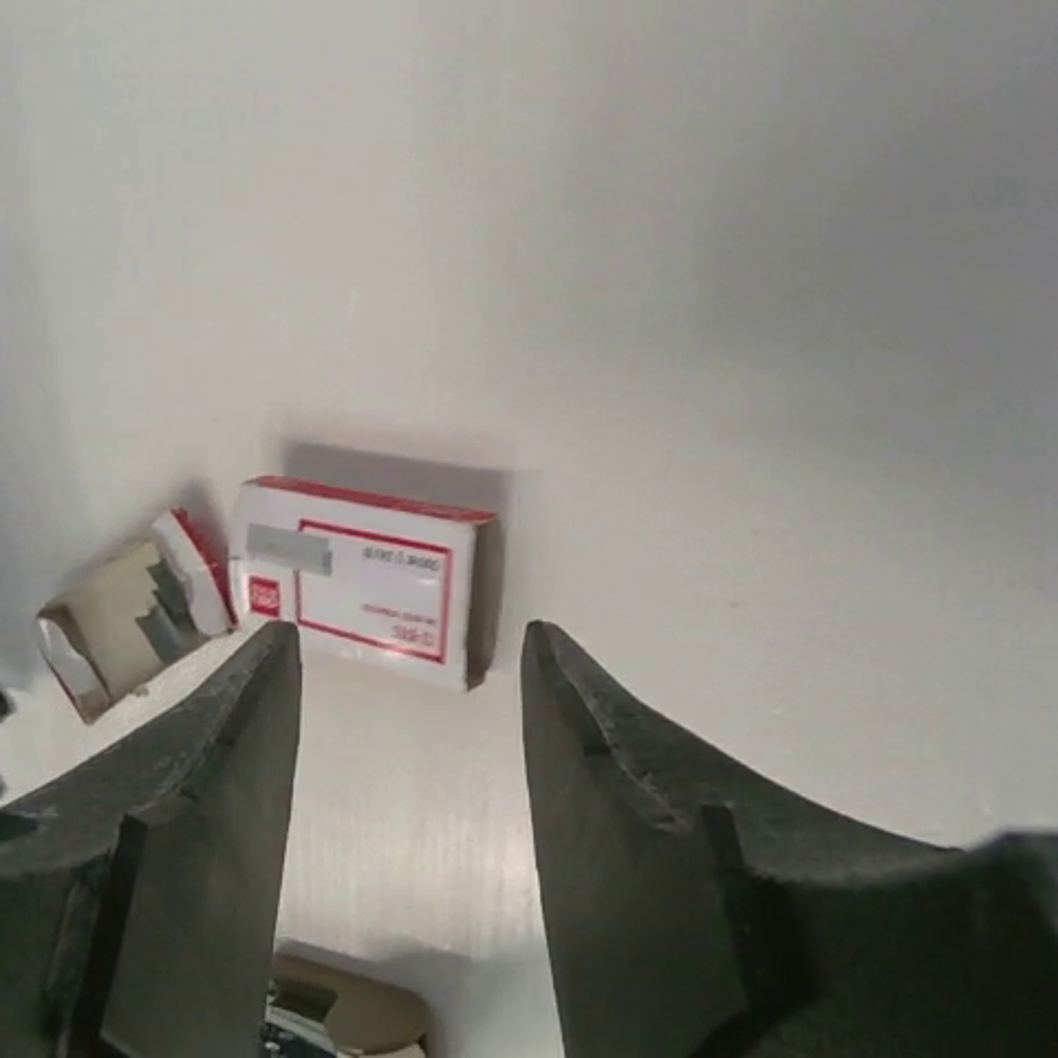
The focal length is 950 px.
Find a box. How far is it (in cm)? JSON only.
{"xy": [369, 567], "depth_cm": 21.9}
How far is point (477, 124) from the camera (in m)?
0.21
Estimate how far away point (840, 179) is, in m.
0.17
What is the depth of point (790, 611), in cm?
18.5
